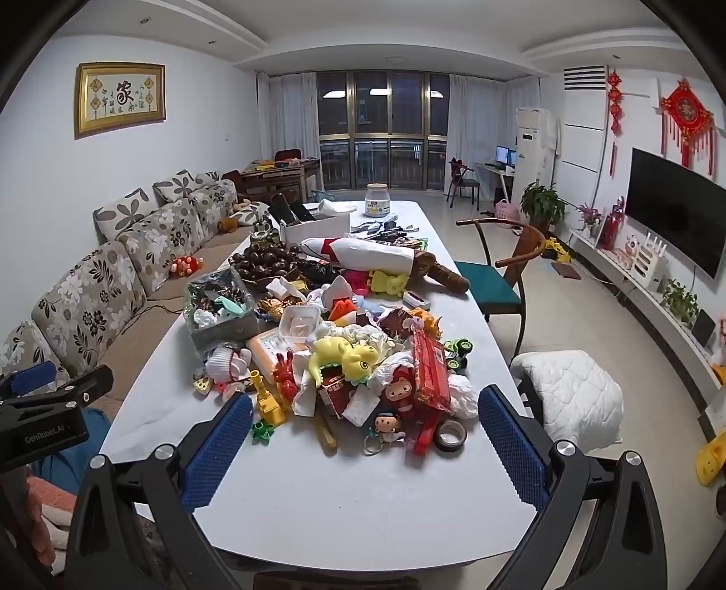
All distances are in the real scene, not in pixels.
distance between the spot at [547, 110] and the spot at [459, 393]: 13 feet
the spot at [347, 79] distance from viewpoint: 12 feet
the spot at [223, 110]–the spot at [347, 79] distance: 8 feet
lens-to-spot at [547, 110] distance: 7 feet
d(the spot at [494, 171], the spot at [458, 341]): 14 feet
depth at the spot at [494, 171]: 11 feet
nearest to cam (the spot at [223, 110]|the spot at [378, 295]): The spot at [378, 295]
